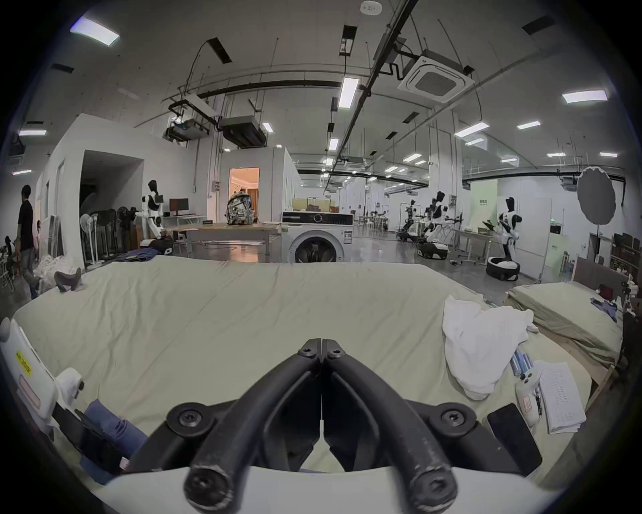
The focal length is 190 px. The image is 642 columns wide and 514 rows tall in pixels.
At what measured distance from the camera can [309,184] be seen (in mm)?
7592

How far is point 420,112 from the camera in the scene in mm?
5308

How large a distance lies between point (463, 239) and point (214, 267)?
6.319m

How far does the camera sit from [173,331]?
0.357 metres

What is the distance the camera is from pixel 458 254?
174.27 inches

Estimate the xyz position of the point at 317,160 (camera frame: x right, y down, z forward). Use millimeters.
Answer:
(-166, -4182, 7536)

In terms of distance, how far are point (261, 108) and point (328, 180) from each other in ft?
13.106

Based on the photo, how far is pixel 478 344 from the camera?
0.305 meters

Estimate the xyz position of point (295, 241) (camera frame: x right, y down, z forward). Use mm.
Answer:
(-206, -130, 1537)

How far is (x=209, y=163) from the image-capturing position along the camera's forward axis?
4981 mm

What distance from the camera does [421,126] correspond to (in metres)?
5.024

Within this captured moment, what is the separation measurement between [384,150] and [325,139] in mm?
2635

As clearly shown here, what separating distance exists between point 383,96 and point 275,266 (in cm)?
713.9

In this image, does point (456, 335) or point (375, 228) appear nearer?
point (456, 335)

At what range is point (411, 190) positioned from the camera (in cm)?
676.0

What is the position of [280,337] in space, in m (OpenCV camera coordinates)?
(-0.094, 0.186, 0.408)

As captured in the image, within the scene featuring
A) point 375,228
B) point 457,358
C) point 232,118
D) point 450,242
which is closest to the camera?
point 457,358

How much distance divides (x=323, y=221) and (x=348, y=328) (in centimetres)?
115.0

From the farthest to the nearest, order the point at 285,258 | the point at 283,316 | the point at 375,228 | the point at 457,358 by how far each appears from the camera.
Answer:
the point at 375,228 → the point at 285,258 → the point at 283,316 → the point at 457,358

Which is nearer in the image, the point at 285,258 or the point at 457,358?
the point at 457,358

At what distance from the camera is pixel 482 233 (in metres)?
3.383

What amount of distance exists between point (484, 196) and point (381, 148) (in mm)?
5312

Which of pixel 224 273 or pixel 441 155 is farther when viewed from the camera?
pixel 441 155
